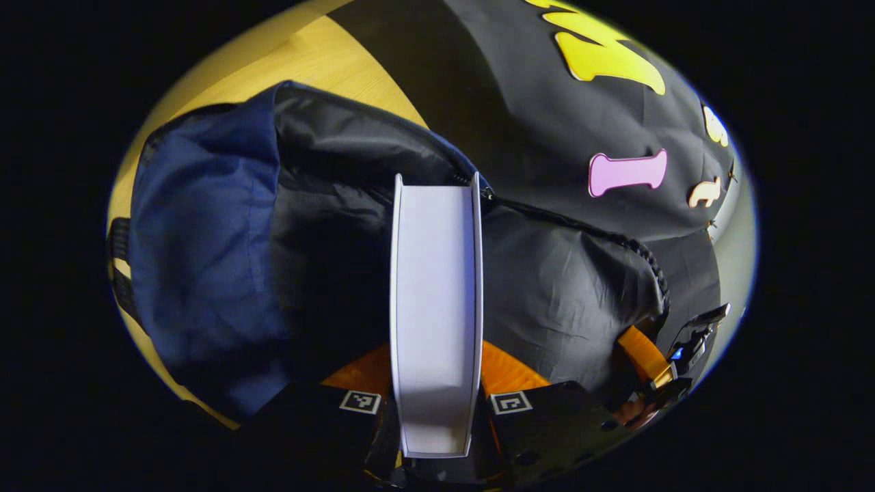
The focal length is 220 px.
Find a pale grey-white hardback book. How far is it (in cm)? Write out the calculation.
Location: (435, 301)
Edge pixels: (390, 317), (482, 317)
Apparent size = 482 - 390 = 92 px
Real size: about 4.1 cm
Depth = focal length * real size / apparent size = 220 * 4.1 / 92 = 9.8 cm
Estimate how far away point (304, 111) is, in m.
0.08
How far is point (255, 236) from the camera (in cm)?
9.2
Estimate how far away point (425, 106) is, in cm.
35.1
